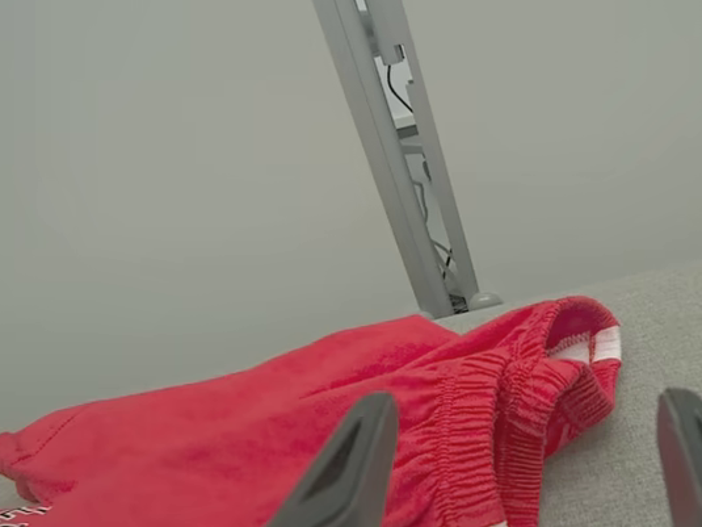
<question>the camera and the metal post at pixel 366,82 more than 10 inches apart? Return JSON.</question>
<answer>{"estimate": true}</answer>
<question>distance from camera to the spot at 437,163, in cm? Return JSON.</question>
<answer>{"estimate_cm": 64.8}</answer>
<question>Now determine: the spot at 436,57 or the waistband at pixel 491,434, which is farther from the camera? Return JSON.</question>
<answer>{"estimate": "spot at 436,57"}</answer>
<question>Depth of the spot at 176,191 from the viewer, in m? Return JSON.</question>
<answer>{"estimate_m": 0.683}</answer>
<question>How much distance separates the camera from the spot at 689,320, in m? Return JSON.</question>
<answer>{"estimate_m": 0.297}</answer>
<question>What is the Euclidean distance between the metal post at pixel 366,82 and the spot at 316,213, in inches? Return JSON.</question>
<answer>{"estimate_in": 5.3}</answer>
